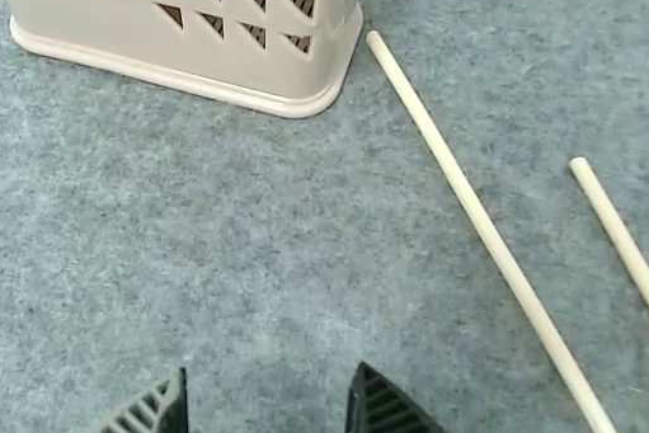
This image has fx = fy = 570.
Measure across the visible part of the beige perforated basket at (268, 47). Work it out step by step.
Actual size ≈ 13.5 cm
Edge pixels: (28, 50), (352, 50)
Size in pixels = 352 - 28 = 324 px
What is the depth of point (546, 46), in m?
0.232
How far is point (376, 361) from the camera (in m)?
0.188
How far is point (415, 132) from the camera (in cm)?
22.2
